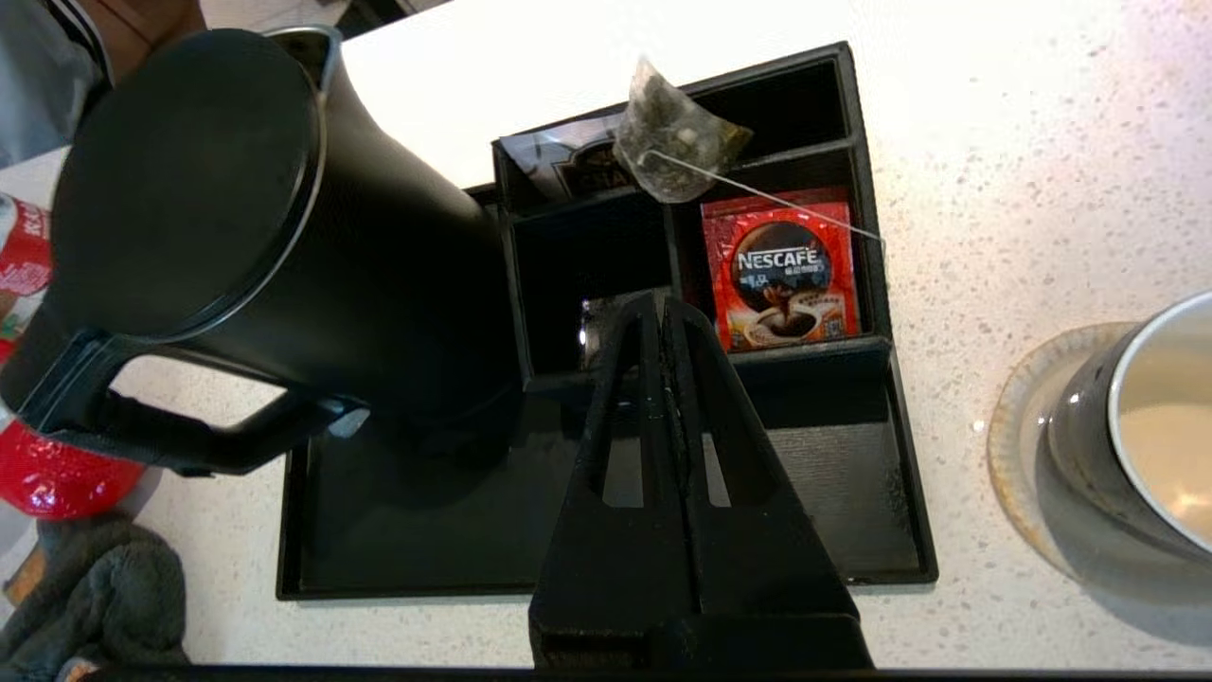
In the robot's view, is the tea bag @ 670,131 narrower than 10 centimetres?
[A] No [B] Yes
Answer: B
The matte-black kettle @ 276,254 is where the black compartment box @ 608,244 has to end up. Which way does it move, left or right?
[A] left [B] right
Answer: A
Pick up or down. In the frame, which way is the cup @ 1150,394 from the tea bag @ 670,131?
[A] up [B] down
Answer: B
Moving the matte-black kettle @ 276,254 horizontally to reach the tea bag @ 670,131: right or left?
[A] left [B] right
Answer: B
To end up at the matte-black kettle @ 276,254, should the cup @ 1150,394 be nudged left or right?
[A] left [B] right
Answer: A
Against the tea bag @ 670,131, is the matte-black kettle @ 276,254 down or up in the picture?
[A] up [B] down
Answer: B
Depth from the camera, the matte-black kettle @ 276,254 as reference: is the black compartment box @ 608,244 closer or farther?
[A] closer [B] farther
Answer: B
